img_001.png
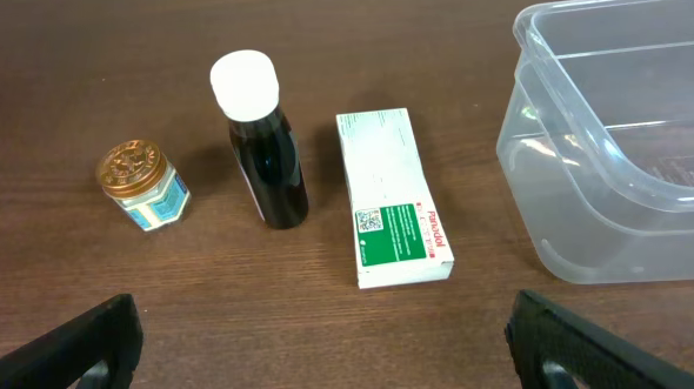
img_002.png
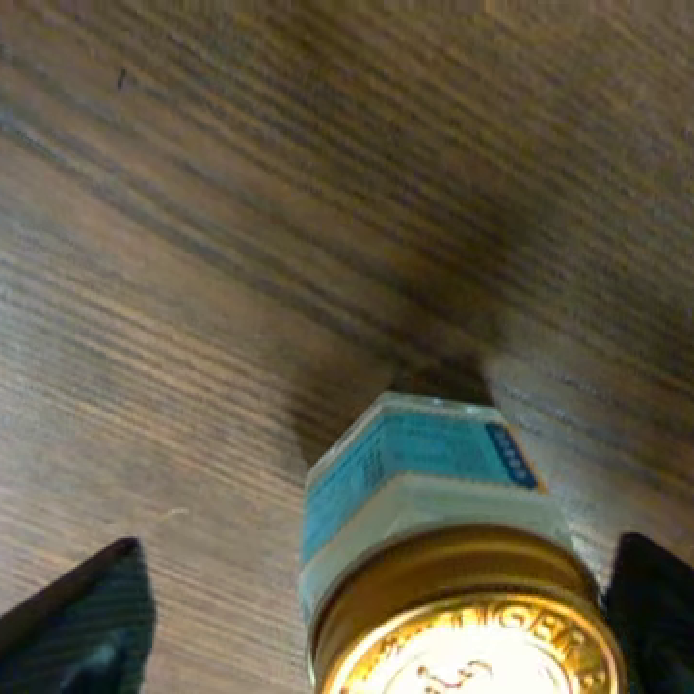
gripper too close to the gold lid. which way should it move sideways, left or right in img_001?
right
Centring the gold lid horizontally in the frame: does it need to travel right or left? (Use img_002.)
left
